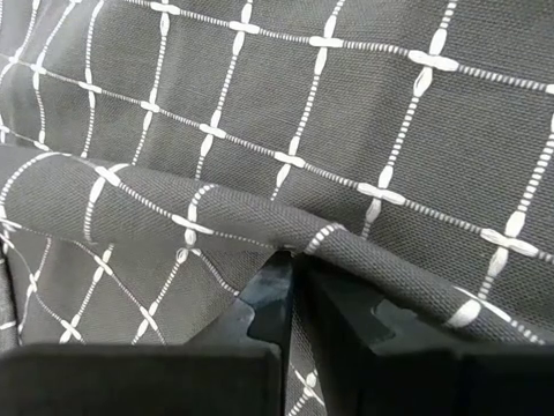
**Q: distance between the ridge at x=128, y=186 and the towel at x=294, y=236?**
It's about 5.8 cm.

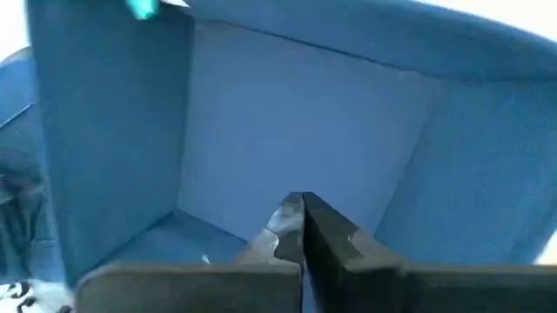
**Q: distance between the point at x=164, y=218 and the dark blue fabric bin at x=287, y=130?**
It's about 16.8 cm.

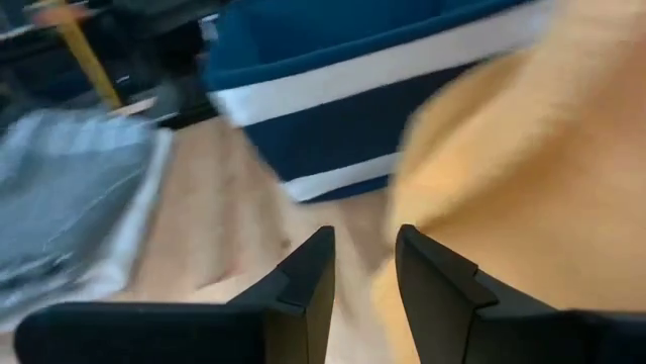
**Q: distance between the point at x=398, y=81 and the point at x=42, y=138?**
It's about 42.9 cm.

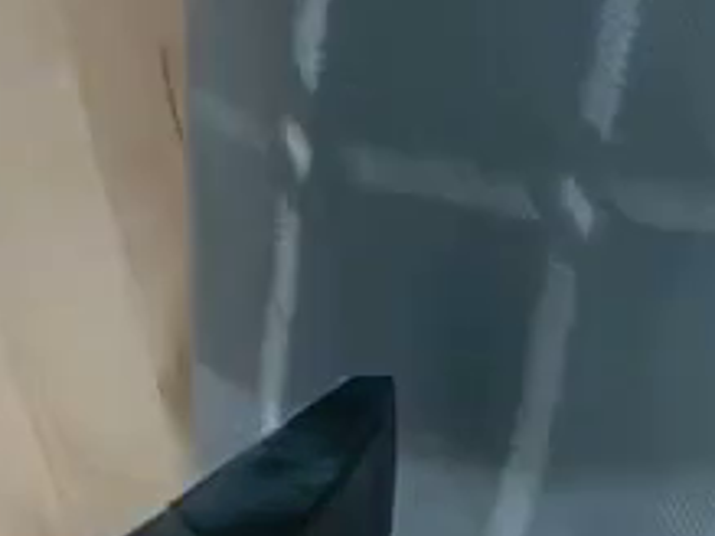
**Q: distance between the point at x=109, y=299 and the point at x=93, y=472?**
It's about 2.8 cm.

